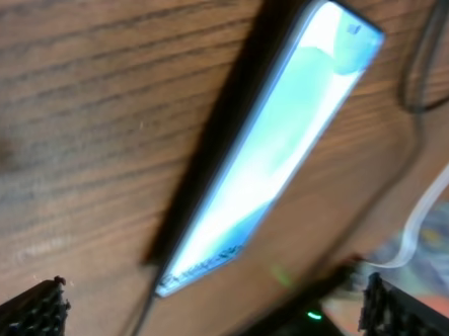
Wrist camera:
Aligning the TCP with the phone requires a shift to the right.
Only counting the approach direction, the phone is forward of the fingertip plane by 6 cm.
